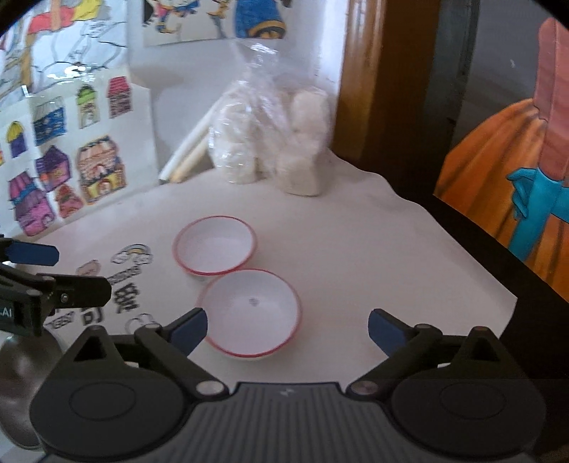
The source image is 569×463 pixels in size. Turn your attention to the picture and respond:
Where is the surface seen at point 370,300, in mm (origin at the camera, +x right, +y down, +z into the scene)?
(88, 57, 265)

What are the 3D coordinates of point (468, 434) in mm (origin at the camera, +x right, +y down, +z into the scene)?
(36, 37, 33)

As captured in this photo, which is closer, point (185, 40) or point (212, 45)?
point (185, 40)

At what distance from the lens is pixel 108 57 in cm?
23.4

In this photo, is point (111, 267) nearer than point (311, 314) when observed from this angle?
No

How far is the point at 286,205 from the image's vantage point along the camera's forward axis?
383 mm

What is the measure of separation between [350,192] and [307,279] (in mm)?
195

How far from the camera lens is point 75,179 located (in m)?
0.307

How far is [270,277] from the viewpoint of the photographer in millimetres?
241

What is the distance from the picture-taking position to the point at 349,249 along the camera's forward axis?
1.052ft

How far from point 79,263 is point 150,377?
0.333 m

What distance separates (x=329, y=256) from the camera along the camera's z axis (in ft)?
1.022

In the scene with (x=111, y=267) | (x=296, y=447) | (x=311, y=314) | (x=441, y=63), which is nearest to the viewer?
(x=296, y=447)

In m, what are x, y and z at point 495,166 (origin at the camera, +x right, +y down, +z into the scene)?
(0.469, -0.180, 0.435)

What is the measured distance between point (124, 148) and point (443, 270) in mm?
499

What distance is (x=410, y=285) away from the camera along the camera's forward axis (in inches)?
11.07

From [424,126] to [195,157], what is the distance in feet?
1.746

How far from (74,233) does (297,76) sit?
453 mm

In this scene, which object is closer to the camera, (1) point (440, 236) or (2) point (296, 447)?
(2) point (296, 447)

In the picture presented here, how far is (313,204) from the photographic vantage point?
0.387m

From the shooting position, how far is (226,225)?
0.969 ft

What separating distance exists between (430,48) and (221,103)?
0.487 metres

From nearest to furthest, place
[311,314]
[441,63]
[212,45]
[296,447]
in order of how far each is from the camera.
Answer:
[296,447] < [311,314] < [212,45] < [441,63]
